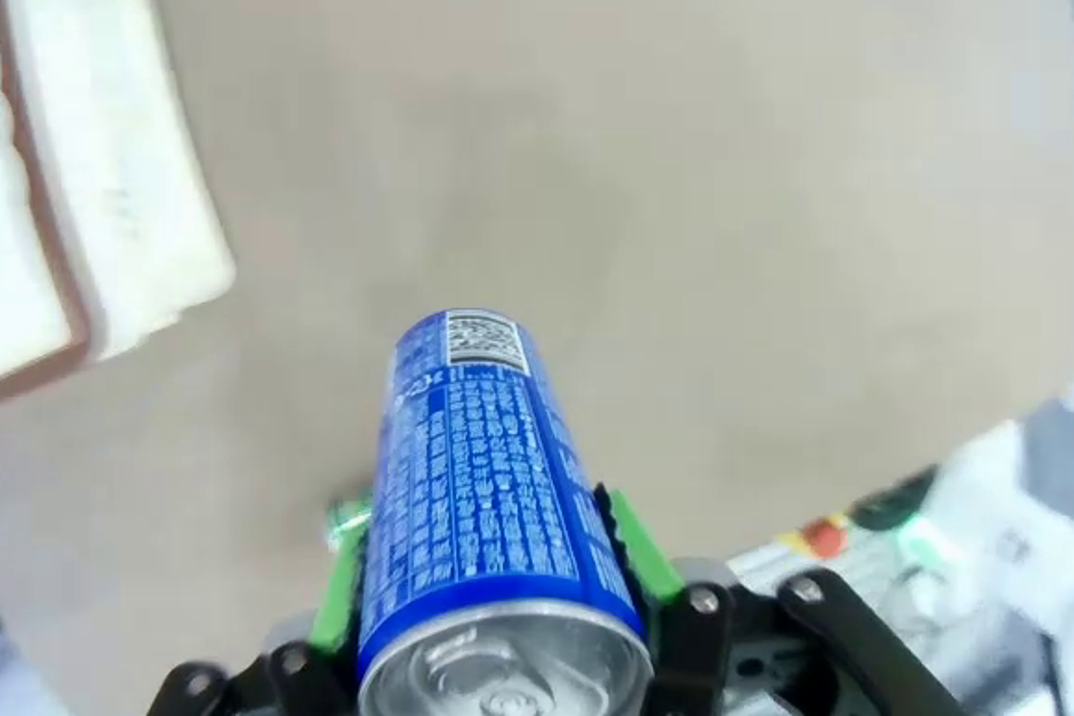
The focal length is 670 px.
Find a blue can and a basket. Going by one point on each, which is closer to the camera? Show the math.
Blue can: pixel (483, 496), depth ≈ 11.4 cm
Basket: pixel (41, 208), depth ≈ 22.0 cm
Comparison: 11.4 < 22.0
Closer: blue can
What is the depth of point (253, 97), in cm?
40.1
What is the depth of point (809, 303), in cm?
48.8
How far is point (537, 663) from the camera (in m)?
0.10
